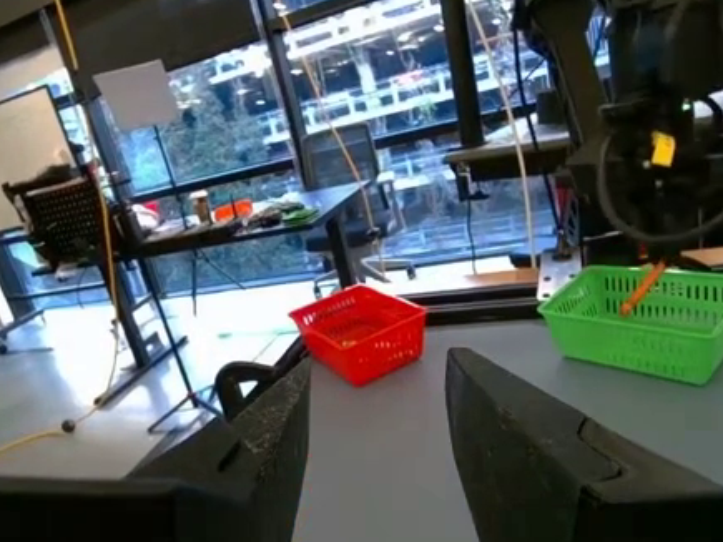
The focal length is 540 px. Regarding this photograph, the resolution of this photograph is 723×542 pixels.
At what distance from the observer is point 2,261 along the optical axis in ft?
12.076

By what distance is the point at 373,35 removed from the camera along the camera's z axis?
3.162 m

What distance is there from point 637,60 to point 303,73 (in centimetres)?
308.2

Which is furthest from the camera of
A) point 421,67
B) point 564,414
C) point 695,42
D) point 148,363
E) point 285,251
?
point 285,251

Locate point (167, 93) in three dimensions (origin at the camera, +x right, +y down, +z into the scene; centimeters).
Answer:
(-119.7, -108.6, 322.4)

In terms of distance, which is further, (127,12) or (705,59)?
(127,12)

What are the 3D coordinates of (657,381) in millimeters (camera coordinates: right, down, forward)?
(255, 96, 483)

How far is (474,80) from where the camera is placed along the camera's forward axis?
1088mm

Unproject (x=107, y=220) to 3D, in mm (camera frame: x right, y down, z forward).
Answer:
(-1047, -209, 2131)

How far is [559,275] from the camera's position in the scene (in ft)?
2.317

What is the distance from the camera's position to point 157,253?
2.193m

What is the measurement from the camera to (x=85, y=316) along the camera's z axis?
3815 mm

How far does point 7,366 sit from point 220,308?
1528mm

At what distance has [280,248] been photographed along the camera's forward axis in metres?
3.557

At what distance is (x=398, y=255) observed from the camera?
3509 mm

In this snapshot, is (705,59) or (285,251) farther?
(285,251)

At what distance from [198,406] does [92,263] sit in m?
0.791

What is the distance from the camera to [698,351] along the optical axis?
452mm

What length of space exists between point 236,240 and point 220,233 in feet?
0.354

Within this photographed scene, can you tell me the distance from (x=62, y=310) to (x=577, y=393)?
426.4 cm

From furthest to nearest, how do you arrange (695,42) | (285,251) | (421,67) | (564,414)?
(285,251)
(421,67)
(695,42)
(564,414)

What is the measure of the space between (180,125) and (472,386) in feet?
12.140

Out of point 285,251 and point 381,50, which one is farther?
point 285,251
